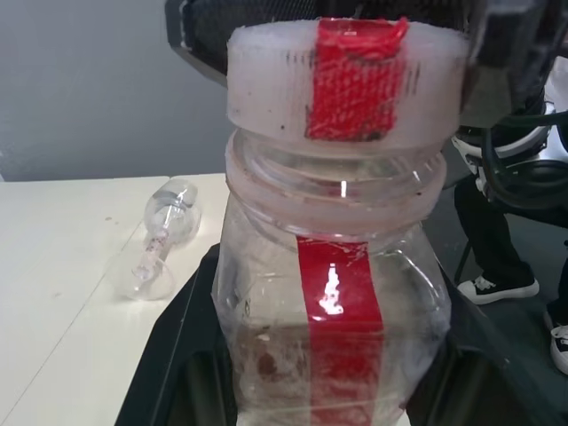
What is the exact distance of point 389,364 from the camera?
0.198 ft

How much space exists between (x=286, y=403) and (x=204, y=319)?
22mm

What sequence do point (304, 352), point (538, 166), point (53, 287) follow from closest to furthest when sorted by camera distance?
point (304, 352) → point (538, 166) → point (53, 287)

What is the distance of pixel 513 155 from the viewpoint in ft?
0.849

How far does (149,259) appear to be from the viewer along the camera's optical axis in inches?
14.79

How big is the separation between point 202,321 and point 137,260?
39.4 cm

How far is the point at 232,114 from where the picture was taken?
6.1cm

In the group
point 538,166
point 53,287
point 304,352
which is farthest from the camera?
point 53,287

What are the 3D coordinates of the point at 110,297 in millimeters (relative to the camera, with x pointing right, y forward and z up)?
(-184, 370, -88)

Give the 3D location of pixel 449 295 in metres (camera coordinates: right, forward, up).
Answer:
(0.031, 0.066, -0.015)

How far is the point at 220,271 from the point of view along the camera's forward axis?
0.222 feet

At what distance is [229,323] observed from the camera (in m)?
0.061

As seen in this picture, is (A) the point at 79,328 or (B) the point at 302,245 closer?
(B) the point at 302,245

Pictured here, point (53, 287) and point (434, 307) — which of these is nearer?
point (434, 307)

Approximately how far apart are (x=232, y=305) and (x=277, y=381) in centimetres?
1.6

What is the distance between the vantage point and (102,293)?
0.375m

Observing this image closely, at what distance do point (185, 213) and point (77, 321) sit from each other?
160mm

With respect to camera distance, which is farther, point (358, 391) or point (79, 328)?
point (79, 328)

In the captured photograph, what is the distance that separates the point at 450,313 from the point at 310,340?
2.6 centimetres

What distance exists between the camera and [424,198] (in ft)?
0.202

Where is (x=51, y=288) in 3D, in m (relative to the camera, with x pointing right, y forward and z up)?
(-0.255, 0.381, -0.082)

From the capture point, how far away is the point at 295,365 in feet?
0.199

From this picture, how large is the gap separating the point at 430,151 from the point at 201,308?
1.97 inches
